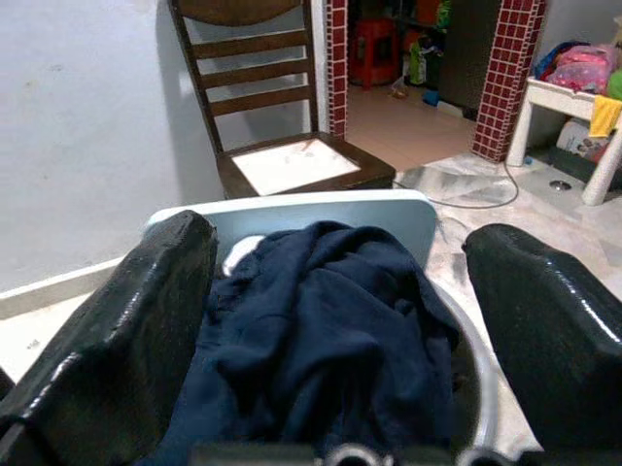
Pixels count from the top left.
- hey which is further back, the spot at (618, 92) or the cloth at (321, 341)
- the spot at (618, 92)
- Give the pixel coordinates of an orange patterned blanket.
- This photo doesn't show any orange patterned blanket.
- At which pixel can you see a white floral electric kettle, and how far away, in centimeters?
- I can't answer that: there isn't a white floral electric kettle in the photo.
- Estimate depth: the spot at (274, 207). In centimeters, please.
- 52.4 cm
